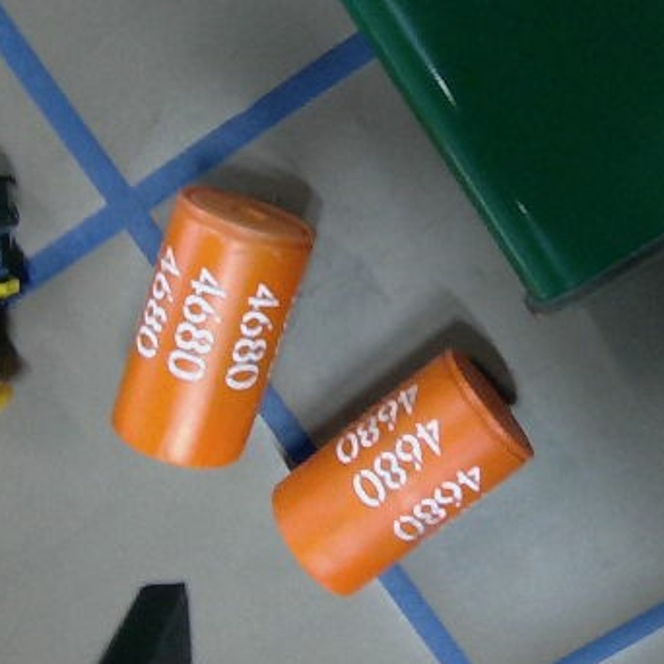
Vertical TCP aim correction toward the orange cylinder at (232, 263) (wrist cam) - up
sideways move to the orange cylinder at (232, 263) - 2.5 inches left
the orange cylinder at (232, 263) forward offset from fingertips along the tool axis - 4.4 inches
